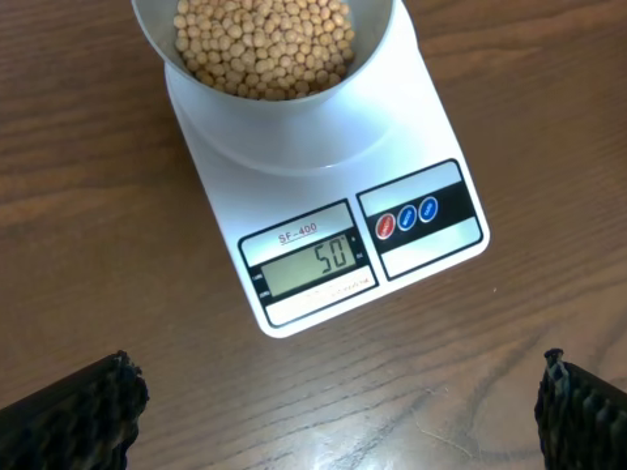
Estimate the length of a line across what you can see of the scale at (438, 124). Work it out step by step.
Real size ≈ 15.0 cm
Edges: (199, 173), (431, 82)
Apparent size = √((431 - 199)² + (173 - 82)²) = 249 px
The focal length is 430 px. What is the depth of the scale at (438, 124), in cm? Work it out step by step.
Depth = focal length × real size / apparent size = 430 × 15.0 / 249 = 25.9 cm
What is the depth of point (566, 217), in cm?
29.2
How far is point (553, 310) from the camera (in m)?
0.28
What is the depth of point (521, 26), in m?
0.30
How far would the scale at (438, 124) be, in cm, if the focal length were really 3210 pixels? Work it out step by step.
Depth = focal length × real size / apparent size = 3210 × 15.0 / 249 = 193.4 cm
